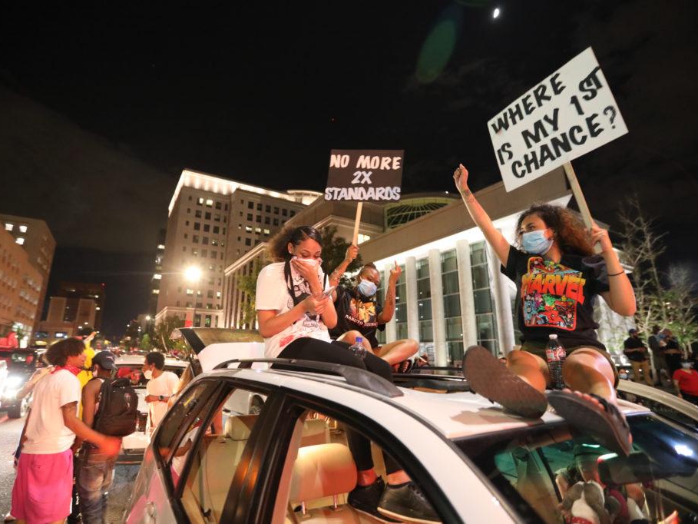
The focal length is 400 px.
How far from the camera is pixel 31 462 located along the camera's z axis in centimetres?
335

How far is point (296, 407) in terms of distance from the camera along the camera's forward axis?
1.53m

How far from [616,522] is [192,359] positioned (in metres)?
5.42

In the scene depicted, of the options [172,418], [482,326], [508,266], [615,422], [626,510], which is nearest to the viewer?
[615,422]

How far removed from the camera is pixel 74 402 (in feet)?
11.8

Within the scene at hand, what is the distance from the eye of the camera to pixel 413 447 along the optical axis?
1.09 meters

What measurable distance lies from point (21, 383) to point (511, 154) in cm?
1329

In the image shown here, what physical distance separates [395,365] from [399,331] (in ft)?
102

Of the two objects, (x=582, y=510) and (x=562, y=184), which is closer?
(x=582, y=510)

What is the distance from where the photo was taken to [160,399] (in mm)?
6395

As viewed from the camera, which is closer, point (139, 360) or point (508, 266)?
point (508, 266)

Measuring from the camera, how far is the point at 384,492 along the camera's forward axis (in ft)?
5.78

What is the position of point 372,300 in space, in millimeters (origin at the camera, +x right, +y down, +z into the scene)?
(276, 459, 4878)

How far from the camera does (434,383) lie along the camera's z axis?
10.4 ft

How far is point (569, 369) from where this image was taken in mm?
2108

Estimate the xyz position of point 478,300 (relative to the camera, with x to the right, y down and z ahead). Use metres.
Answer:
(9.14, 2.70, 28.87)

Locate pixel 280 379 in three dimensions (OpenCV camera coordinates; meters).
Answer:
(-0.29, 0.50, 1.69)

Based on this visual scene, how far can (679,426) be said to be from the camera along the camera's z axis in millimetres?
1880

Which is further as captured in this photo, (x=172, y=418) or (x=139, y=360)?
(x=139, y=360)

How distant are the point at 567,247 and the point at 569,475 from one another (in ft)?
6.34

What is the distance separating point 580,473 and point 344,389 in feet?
3.09

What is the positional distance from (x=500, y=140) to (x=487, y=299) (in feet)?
83.6

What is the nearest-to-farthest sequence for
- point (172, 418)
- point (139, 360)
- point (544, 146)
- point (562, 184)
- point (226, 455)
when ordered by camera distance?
1. point (226, 455)
2. point (172, 418)
3. point (544, 146)
4. point (139, 360)
5. point (562, 184)
